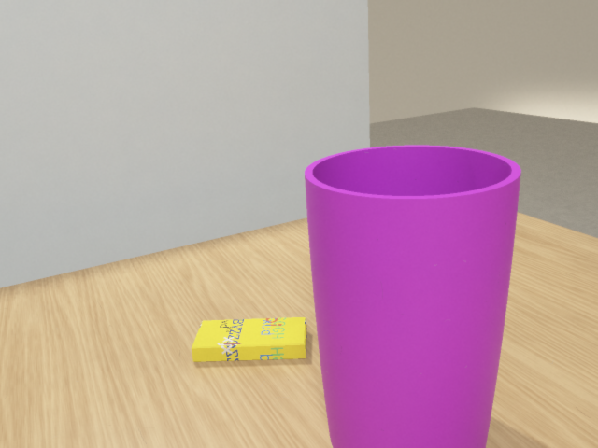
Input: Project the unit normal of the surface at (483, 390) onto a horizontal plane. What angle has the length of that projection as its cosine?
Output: about 3°
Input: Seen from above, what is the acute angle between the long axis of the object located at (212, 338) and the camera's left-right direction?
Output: about 2°
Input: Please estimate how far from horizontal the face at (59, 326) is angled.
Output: about 0°
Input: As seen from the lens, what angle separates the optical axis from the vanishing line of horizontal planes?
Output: about 20°
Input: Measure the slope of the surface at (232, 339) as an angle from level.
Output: about 0°
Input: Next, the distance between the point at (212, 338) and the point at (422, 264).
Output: about 19.9 centimeters
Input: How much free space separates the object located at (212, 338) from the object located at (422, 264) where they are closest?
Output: about 4.5 centimeters
